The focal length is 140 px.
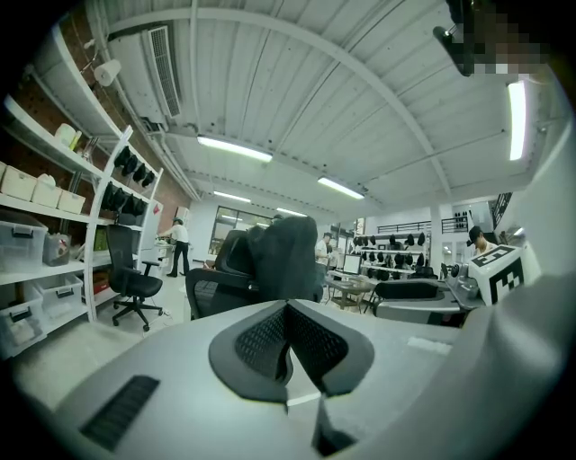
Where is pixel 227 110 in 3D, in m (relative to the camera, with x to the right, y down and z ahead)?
(-0.898, -1.800, 1.534)

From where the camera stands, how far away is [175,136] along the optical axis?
1767 millimetres

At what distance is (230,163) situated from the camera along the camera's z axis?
306.2 centimetres

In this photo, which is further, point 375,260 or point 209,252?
point 209,252

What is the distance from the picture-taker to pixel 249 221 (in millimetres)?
5376

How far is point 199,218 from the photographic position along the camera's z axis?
4.908 m

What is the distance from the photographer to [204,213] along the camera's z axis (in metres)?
4.956

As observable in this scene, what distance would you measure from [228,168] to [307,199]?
8.853ft

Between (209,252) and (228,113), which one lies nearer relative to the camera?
(228,113)

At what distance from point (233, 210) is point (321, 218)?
3507 mm

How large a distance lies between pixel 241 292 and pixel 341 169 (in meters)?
3.005

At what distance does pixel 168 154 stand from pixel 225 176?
1.854 meters

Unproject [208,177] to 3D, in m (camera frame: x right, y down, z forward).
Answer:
(-2.497, -1.682, 3.790)

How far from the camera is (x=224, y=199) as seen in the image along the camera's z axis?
518.0 cm

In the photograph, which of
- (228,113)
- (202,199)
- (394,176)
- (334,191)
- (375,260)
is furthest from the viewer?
(202,199)

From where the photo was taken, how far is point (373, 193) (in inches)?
129.40

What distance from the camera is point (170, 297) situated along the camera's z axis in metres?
1.706

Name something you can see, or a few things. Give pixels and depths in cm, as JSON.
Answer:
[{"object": "chair", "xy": [217, 293], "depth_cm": 41.2}]
